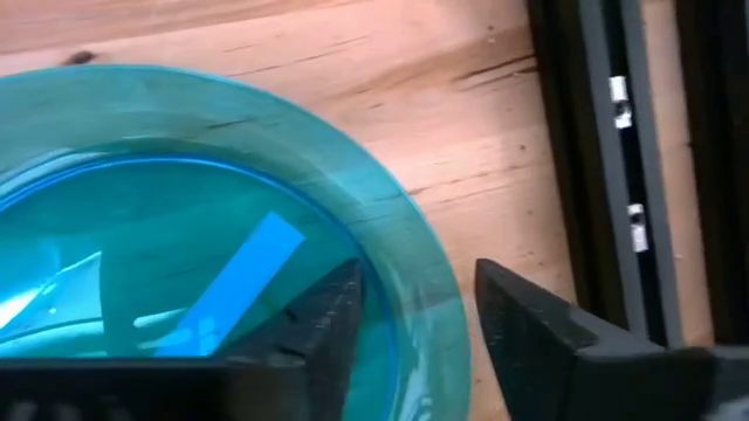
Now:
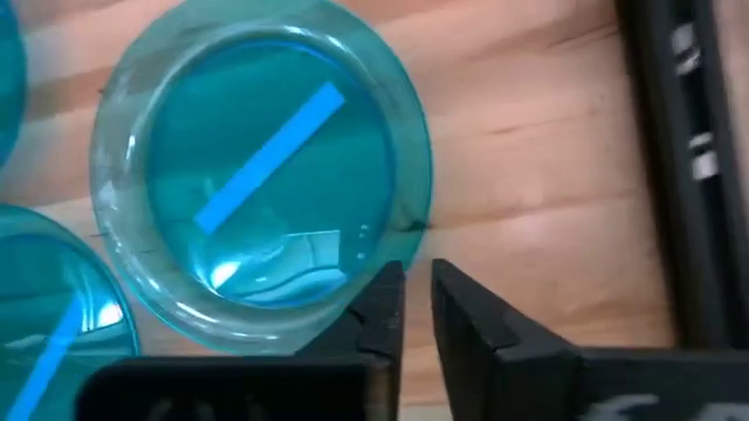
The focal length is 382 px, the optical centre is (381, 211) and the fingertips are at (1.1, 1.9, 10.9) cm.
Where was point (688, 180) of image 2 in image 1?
[626, 250]
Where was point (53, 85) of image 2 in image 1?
out of view
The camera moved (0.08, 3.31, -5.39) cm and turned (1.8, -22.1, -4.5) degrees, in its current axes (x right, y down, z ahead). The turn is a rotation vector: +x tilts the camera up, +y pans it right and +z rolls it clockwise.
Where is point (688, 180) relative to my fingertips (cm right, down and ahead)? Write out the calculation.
In image 1: (626, 250)
Lens distortion: small
With the camera's turn undone = (626, 250) rotated by (-1.8, 22.1, 4.5) degrees = (917, 319)
Disparity in x = 917 − 688 = 229 px
Pixels from centre = 917 − 381 = 536 px
Depth = (focal length × move right − pixels from centre × move ahead) ÷ disparity = (382 × 0.08 − 536 × (-5.39)) ÷ 229 = (30.56 − (-2889.04)) ÷ 229 = 2919.6 ÷ 229 = 12.7 cm
Right of the camera ≈ 10.4 cm
Down from the camera ≈ -1.1 cm
From the fingertips = (right, down, depth) − fingertips = (10.4, -1.1, 12.7) − (1.1, 1.9, 10.9) = (9.3, -3.0, 1.8) cm
Would the fingertips close on that exact spot? no
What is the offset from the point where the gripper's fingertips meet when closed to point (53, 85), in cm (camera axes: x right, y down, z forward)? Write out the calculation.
In image 1: out of view, so can't triangulate
Depth ≈ 19.4 cm
Right of the camera ≈ -16.9 cm
Down from the camera ≈ -6.5 cm
From the fingertips = (right, down, depth) − fingertips = (-16.9, -6.5, 19.4) − (1.1, 1.9, 10.9) = (-18.0, -8.4, 8.5) cm
Would the fingertips close on that exact spot? no
